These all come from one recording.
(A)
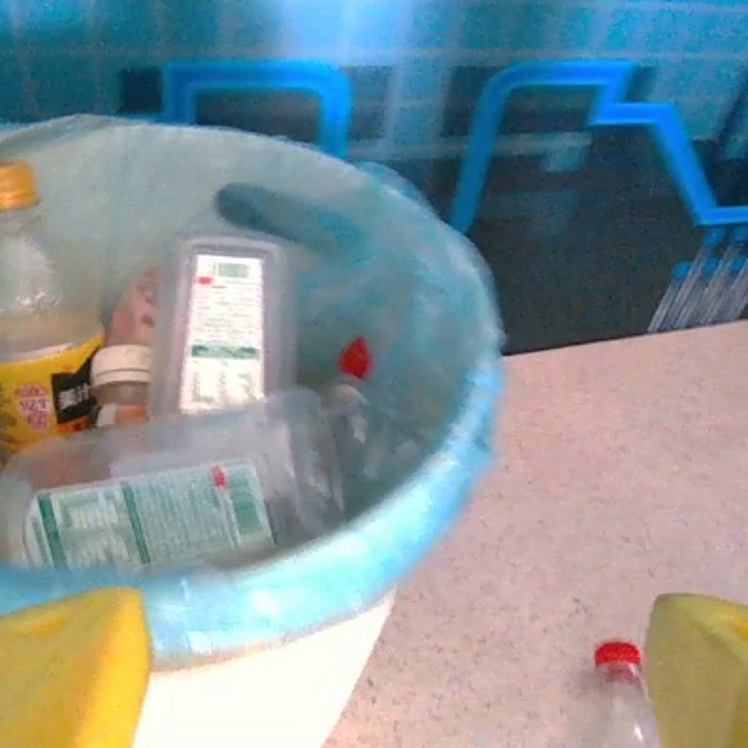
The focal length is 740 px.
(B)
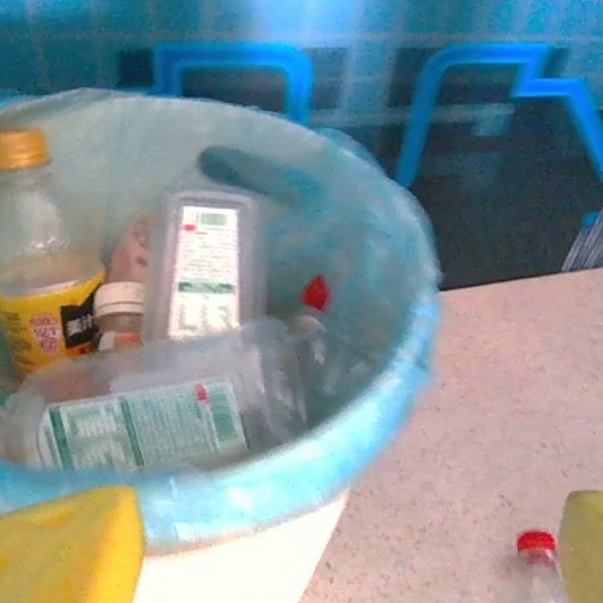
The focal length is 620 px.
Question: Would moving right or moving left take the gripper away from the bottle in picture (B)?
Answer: Right.

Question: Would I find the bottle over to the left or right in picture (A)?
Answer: Left.

